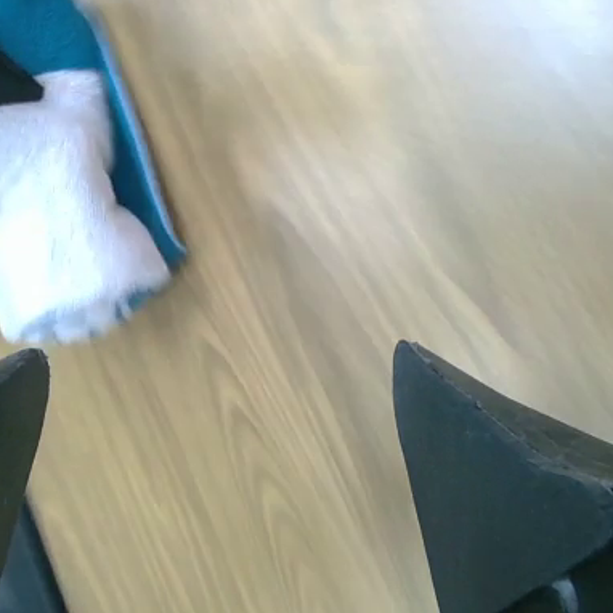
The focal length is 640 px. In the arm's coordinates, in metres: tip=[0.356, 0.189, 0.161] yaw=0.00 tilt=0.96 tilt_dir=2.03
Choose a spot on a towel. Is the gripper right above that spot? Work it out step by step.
Towel: at (55, 219)
Going straight down, the gripper lands at: (401, 310)
Error right in the image ≈ -0.134 m
Error up in the image ≈ 0.040 m
Image right, in the arm's axes = (cos(yaw), sin(yaw)) = (cos(0.00), sin(0.00)) = (1.000, 0.000)
Image up, in the arm's axes = (-sin(yaw), cos(yaw)) = (0.000, 1.000)
Move = error right × image right + error up × image up = -0.134 × (1.000, 0.000) + 0.040 × (0.000, 1.000) = (-0.134, 0.040) m
Target = tip + move = (0.356, 0.189) + (-0.134, 0.040) = (0.222, 0.229) m
Length of the move = √((-0.134)² + 0.040²) = 0.140 m
Lined up (within 0.02 m)? 0.140 ≥ 0.02, so no
